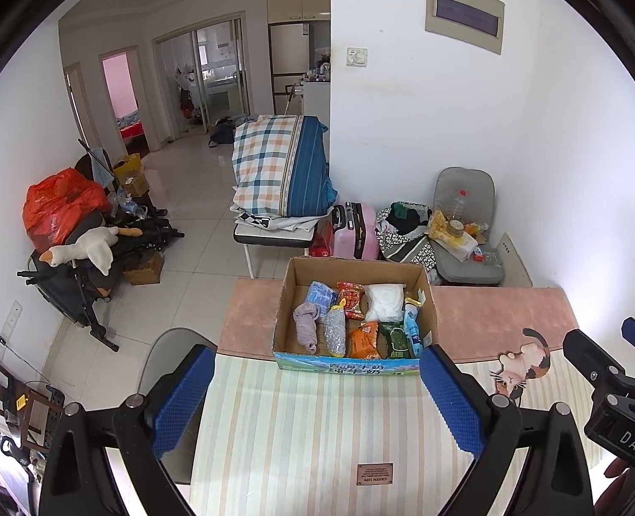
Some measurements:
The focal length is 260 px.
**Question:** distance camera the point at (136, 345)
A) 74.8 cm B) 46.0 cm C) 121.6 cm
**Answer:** C

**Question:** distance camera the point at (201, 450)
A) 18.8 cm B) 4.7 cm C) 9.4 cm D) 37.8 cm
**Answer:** D

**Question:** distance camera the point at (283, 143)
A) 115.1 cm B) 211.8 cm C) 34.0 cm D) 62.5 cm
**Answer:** A

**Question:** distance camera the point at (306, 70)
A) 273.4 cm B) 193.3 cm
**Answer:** A

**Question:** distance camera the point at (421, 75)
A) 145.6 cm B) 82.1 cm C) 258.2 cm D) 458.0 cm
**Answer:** B

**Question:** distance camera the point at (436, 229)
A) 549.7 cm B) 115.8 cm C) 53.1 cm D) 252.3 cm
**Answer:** B

